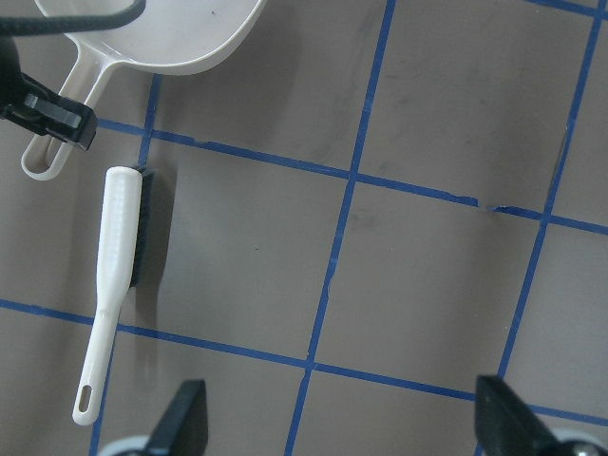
Question: depth from camera for the point at (341, 303)
No need to be exact.
Answer: Estimated at 54cm.

Question: How far back from the lens is the point at (304, 335)? No need to be exact.
Answer: It's 54cm away.

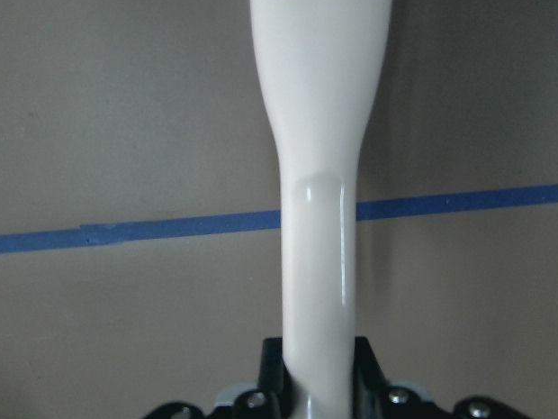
Question: depth from camera for the point at (363, 48)
No need to be exact.
Answer: Estimated at 12cm.

Question: How far back from the lens is the point at (5, 47)? No need to be exact.
Answer: It's 16cm away.

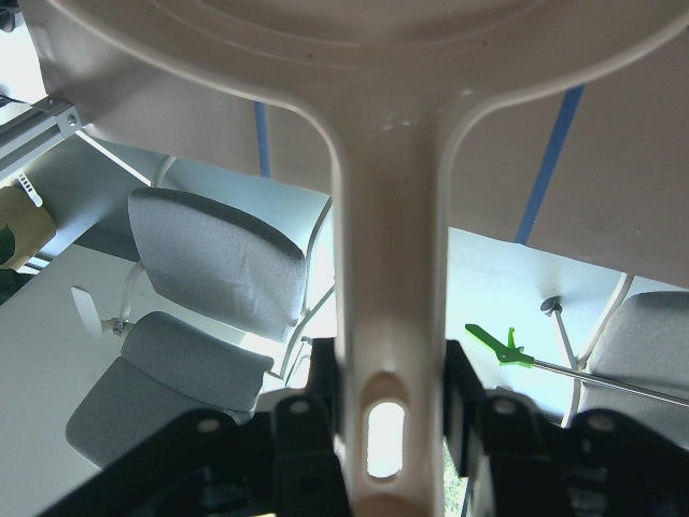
Question: depth from camera for the point at (507, 432)
No need to be exact.
Answer: Estimated at 10cm.

Question: How far back from the lens is the point at (426, 404)? No need to be exact.
Answer: It's 14cm away.

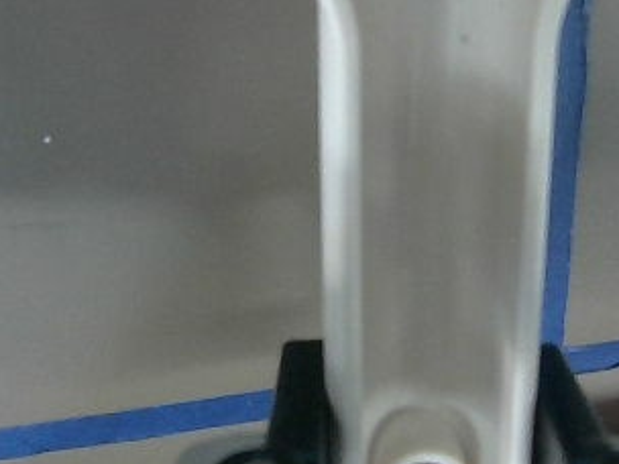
Question: depth from camera for the point at (607, 332)
No need to be exact.
Answer: Estimated at 24cm.

Question: How far back from the lens is the point at (5, 117)? No need to be exact.
Answer: It's 19cm away.

